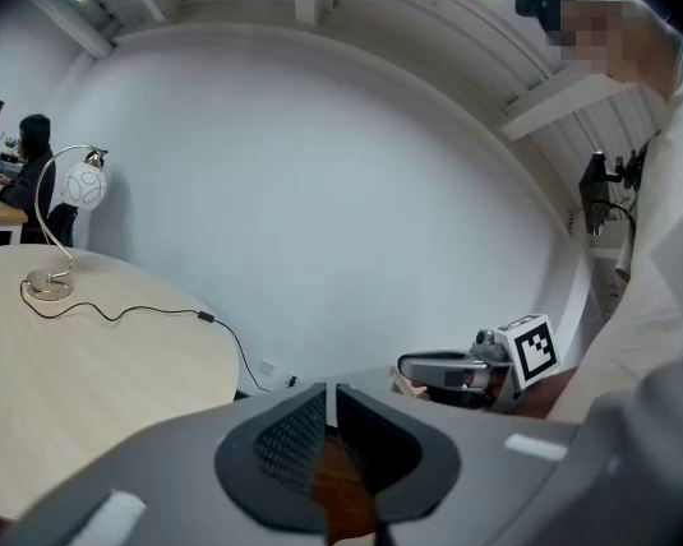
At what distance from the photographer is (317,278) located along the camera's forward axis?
43.25 inches

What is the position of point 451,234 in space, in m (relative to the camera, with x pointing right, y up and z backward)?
(0.736, 0.270, -1.214)

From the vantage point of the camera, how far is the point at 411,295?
1195 millimetres

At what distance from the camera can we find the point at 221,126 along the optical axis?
94.7cm

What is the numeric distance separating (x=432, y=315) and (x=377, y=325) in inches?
15.62

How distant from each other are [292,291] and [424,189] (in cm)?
104.2

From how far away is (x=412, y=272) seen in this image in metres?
1.19

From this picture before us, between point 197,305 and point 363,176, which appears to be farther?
point 363,176

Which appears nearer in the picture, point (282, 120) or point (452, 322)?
point (282, 120)

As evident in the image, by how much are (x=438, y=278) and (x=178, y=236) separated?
5.499 ft

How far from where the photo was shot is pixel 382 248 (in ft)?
3.76

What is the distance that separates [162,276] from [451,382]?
4.831 ft

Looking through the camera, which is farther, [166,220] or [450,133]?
[450,133]

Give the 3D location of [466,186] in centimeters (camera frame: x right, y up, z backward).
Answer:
(89.1, 62.6, -121.6)

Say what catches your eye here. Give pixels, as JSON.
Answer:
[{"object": "lamp", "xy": [81, 184]}]

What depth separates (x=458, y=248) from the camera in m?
1.23

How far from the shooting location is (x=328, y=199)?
1.08m

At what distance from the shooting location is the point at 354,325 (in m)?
1.15
